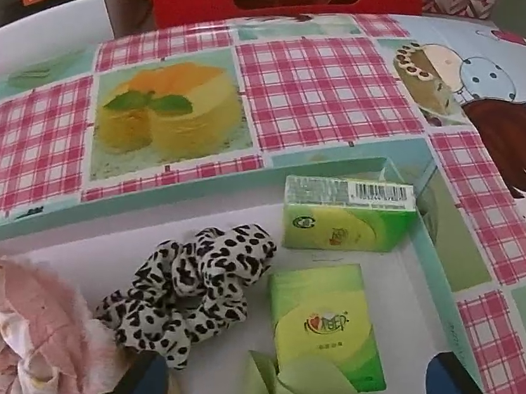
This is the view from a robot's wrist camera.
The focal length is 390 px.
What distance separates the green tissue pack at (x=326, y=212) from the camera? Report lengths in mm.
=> 183 mm.
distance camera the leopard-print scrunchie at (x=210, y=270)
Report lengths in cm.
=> 16.4 cm.
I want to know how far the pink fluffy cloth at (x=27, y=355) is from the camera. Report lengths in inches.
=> 4.9 in.
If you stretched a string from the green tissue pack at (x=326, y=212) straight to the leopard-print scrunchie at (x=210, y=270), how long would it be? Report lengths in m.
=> 0.061 m.
